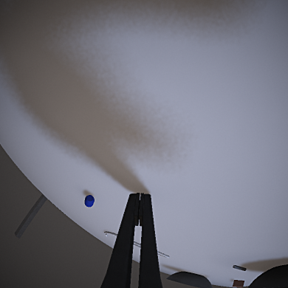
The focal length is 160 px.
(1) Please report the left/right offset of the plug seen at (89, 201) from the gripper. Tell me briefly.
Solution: 5.3cm left or so.
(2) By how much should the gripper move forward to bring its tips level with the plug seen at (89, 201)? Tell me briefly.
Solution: Around 2.8cm forward.
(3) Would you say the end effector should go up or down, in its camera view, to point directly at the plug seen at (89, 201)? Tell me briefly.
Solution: Direction: down.
